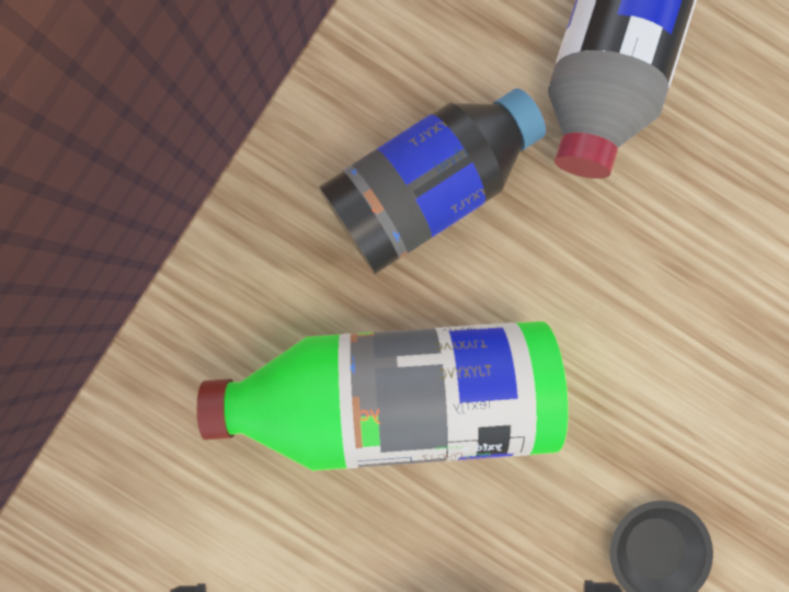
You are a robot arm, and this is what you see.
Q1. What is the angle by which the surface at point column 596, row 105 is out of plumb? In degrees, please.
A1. 50°.

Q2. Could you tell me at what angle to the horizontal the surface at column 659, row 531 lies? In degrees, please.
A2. 0°.

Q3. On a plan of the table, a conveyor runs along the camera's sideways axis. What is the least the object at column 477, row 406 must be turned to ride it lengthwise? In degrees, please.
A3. 4°.

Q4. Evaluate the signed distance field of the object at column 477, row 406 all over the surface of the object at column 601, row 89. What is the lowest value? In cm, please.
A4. 8.4 centimetres.

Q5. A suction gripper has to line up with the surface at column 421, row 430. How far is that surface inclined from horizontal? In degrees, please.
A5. 21°.

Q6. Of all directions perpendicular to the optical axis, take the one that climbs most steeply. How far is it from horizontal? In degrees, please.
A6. 2°.

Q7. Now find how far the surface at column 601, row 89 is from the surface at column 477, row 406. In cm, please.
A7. 16.6 centimetres.

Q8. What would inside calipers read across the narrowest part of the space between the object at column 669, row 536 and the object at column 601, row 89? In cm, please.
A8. 18.1 centimetres.

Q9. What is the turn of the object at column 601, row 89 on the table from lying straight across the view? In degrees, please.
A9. 72°.

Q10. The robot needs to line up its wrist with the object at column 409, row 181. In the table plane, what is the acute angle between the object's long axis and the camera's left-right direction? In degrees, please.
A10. 33°.

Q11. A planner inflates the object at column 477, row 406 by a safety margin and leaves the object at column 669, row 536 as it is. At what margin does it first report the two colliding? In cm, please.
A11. 6.6 centimetres.

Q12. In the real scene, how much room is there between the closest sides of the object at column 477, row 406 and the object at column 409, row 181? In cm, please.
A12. 3.0 centimetres.

